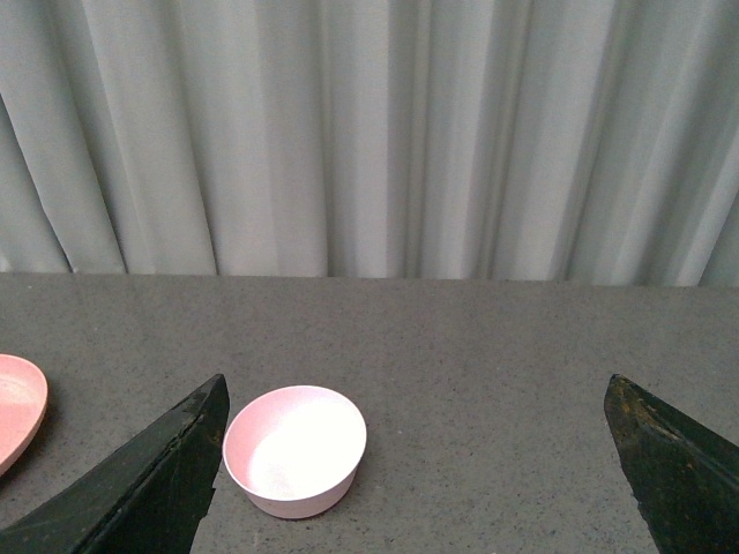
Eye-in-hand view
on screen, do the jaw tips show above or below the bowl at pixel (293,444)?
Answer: The jaw tips appear above the bowl at pixel (293,444) in the photo.
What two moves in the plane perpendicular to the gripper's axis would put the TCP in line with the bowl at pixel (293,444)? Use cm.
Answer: Move 8.2cm left and 28.6cm down.
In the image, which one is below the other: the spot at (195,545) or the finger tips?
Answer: The spot at (195,545) appears below the finger tips in the image.
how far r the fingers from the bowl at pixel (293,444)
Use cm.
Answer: I estimate 37.4cm.
